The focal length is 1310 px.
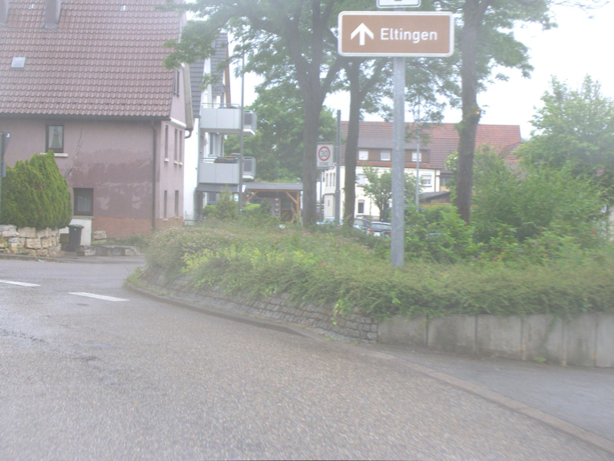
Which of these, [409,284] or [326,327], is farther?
[326,327]

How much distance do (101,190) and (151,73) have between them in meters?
4.91

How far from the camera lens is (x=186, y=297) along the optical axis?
1823 cm

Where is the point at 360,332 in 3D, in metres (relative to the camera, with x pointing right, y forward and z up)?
(0.56, 13.74, -1.06)

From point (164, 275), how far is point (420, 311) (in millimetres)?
7842

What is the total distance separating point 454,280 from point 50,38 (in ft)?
133

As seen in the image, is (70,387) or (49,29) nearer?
(70,387)

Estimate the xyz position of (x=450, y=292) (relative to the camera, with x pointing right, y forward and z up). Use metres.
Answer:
(1.47, 13.48, -0.63)

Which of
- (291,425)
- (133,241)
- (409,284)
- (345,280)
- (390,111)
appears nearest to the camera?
(291,425)

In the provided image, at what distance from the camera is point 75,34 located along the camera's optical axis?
172 ft

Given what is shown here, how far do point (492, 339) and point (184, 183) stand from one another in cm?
4168

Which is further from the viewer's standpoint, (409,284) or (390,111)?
(390,111)

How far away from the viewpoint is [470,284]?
14.0 metres

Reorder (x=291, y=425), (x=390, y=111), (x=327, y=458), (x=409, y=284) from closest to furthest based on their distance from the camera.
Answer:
(x=327, y=458) → (x=291, y=425) → (x=409, y=284) → (x=390, y=111)

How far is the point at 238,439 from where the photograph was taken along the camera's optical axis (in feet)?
27.7

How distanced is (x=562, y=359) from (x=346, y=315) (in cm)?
235

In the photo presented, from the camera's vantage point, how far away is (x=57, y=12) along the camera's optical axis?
5282cm

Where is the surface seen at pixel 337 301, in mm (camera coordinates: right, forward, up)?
(337, 14742, -788)

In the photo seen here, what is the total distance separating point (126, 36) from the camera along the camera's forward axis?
5229 centimetres

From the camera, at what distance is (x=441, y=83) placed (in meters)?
24.5

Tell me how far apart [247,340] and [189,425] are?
540cm

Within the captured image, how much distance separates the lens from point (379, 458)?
25.9ft

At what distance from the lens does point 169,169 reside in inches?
1971
